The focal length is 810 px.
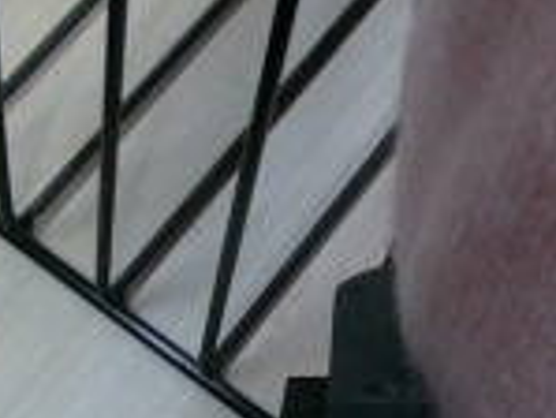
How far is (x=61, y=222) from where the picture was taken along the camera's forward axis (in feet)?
0.729

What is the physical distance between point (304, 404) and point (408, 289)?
20 millimetres

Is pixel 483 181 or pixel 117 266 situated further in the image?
pixel 117 266

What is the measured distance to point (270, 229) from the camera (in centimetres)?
21.6

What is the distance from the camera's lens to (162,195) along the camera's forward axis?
0.730ft

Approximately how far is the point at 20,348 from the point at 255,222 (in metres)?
0.068

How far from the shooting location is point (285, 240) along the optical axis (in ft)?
0.705

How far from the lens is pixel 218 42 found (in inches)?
9.38

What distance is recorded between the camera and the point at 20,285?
0.217 meters

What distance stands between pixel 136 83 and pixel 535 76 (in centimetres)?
18.8

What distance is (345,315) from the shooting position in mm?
95

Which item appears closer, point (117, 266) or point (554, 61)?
point (554, 61)

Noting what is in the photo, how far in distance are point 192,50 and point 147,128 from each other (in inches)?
1.06

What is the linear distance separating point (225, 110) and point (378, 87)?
0.043 m

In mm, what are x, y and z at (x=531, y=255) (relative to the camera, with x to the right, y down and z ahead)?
(21, 4, 64)

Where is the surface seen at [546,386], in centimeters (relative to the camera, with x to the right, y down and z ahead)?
(2.4, 1.6, 7.0)

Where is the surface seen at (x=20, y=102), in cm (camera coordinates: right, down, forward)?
(-7.0, -2.9, 23.7)

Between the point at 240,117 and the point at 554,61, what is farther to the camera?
the point at 240,117

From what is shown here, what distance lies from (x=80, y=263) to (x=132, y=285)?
0.051 feet

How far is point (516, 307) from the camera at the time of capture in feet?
0.223

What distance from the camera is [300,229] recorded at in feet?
0.708
